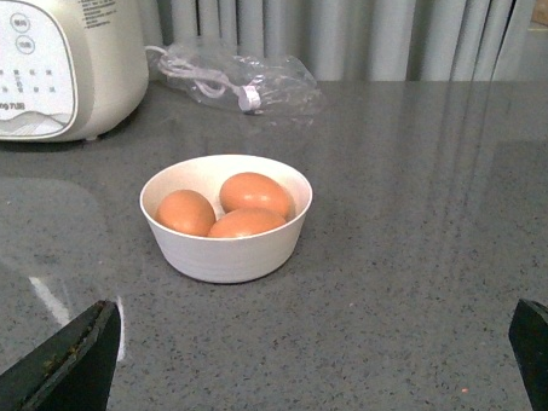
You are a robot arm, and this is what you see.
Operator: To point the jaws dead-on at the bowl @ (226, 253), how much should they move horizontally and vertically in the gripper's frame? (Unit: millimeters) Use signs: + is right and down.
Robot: -33, 102
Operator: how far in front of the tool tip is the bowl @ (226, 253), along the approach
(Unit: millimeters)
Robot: 164
